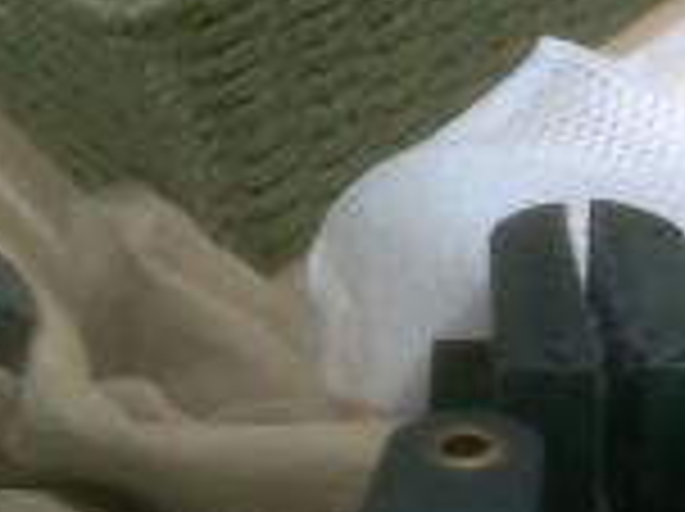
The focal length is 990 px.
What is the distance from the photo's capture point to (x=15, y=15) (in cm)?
32.5

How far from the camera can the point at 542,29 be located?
374mm

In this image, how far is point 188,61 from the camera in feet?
0.914

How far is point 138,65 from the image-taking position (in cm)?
27.1

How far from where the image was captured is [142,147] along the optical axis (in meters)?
0.305

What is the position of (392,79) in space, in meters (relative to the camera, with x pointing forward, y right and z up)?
(0.335, 0.018, 0.060)

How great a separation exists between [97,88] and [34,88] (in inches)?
2.49

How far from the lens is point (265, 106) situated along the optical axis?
30.5 cm

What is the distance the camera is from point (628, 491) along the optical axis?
79mm

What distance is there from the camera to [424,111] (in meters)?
0.355

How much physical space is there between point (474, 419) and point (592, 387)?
10mm

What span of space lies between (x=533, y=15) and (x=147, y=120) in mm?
158

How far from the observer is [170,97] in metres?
0.283

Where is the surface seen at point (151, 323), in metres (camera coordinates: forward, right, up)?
(0.268, -0.048, -0.017)

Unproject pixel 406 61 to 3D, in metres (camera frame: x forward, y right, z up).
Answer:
(0.334, 0.022, 0.067)
